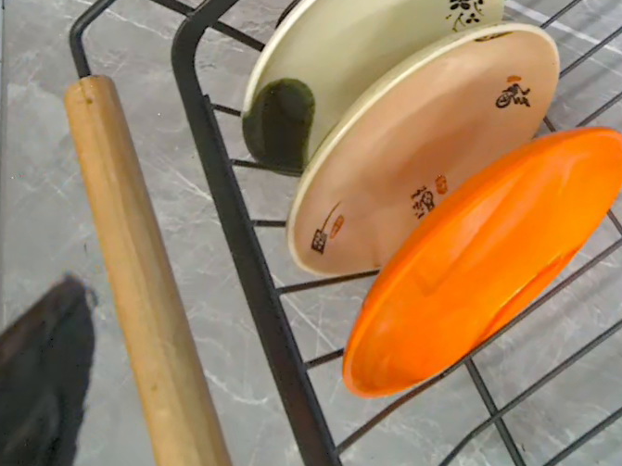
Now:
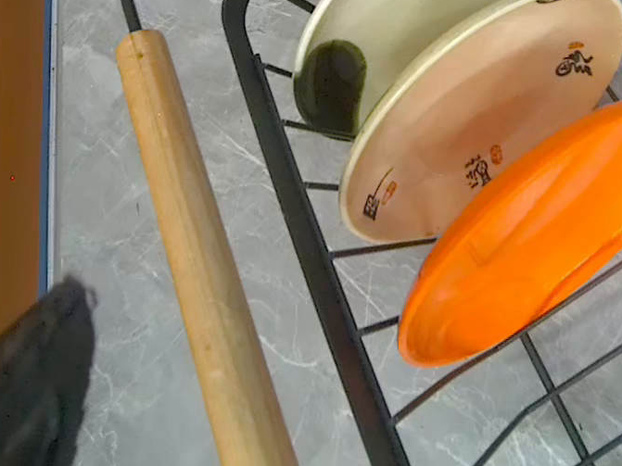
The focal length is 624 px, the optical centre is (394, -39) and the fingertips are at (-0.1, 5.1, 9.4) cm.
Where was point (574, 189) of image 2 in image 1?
[514, 216]
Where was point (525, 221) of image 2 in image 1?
[469, 248]
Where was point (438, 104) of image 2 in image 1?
[384, 137]
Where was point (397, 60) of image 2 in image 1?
[344, 96]
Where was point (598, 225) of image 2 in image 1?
[537, 250]
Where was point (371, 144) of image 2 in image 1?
[318, 179]
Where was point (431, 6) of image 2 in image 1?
[377, 43]
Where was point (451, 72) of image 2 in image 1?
[397, 107]
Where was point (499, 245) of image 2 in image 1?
[444, 272]
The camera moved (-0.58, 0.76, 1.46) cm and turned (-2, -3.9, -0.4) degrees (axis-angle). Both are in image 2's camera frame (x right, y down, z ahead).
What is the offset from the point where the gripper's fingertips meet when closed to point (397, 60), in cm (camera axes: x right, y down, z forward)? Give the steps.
Same point in image 1: (344, 96)
Lens distortion: small, but non-square pixels can throw off triangulation
Depth ≈ 29.3 cm
Right of the camera ≈ 0.1 cm
Down from the camera ≈ 4.4 cm
Offset = (right, down, depth) - fingertips = (0.1, 4.4, 29.3) - (-0.1, 5.1, 9.4) = (0.2, -0.7, 19.9) cm
Would the fingertips close on that exact spot? no
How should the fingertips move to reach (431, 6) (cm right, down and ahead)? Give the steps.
Same point in image 1: (377, 43)
Lens distortion: small, but non-square pixels can throw off triangulation
Depth ≈ 29.4 cm
Right of the camera = (x - centre x) × depth / focal length = (431 - 394) × 29.4 / 624 = 1.7 cm
Down from the camera = (y - centre y) × depth / focal length = (6 - (-39)) × 29.4 / 624 = 2.1 cm
Offset = (right, down, depth) - fingertips = (1.7, 2.1, 29.4) - (-0.1, 5.1, 9.4) = (1.8, -3.0, 20.0) cm
Would the fingertips close on that exact spot? no
